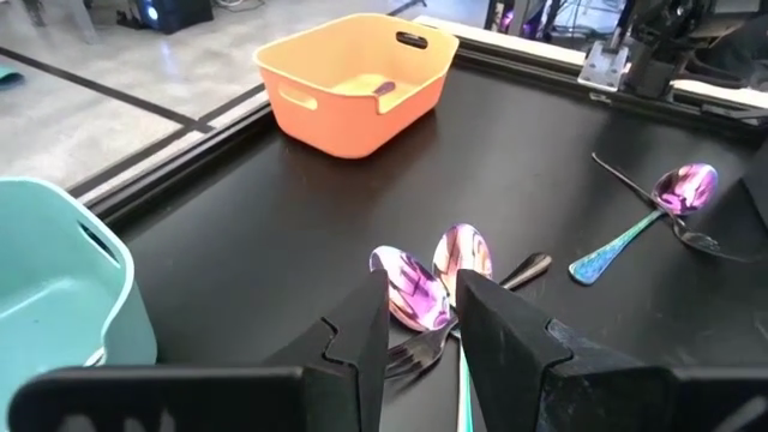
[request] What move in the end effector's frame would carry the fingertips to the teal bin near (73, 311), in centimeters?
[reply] left by 21.4 centimeters, down by 8.5 centimeters, forward by 11.7 centimeters
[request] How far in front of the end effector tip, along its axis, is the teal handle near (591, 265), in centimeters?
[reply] 17.6 centimeters
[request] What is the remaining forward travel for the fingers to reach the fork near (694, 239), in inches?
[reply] 8.3 inches
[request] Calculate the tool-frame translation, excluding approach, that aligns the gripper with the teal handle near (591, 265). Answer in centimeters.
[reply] right by 14.8 centimeters, down by 8.2 centimeters
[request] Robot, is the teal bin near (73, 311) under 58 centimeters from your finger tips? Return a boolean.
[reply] true
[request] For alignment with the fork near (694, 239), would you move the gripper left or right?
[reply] right
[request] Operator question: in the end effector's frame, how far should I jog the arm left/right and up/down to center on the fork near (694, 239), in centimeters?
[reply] right by 25.2 centimeters, down by 7.3 centimeters
